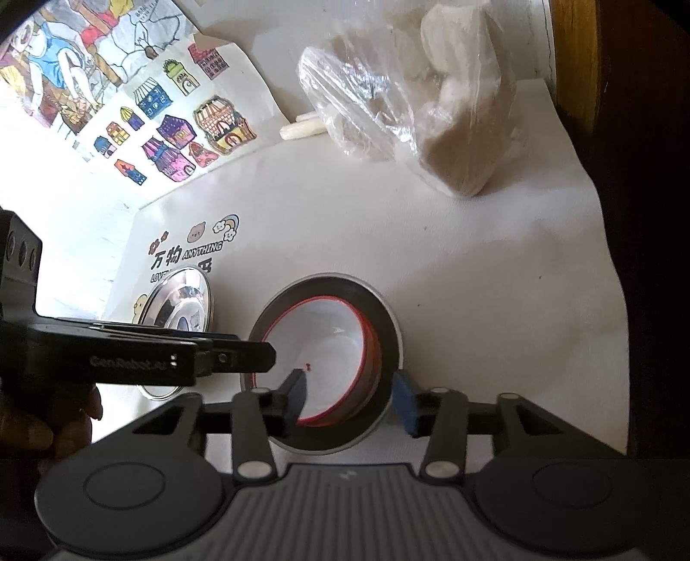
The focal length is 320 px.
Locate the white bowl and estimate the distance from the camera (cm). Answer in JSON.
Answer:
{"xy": [327, 345], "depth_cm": 22.5}

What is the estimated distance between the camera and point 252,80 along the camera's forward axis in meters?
0.329

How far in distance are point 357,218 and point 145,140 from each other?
0.414m

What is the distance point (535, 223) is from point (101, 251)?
3.473 feet

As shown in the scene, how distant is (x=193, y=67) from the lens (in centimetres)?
29.6

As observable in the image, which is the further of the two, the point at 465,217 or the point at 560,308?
the point at 465,217

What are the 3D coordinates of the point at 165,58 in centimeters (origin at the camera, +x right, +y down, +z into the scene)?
(-24.1, -31.9, 27.2)

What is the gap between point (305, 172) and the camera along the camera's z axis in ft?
1.202

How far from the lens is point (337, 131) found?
29.8 centimetres

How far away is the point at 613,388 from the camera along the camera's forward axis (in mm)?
155

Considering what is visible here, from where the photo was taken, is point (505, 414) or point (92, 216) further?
point (92, 216)

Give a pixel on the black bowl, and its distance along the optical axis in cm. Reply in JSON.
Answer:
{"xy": [388, 319], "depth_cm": 19.3}

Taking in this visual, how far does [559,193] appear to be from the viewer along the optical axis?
0.220 metres

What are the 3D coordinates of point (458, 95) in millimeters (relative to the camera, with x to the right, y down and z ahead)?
(82, -156, 194)

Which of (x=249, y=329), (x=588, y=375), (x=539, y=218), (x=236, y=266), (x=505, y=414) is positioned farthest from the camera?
(x=236, y=266)

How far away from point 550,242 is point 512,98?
0.131 m

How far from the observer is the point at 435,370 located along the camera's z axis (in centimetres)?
22.0

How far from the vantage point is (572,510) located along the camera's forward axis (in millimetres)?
36

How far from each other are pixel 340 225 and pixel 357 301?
0.419ft
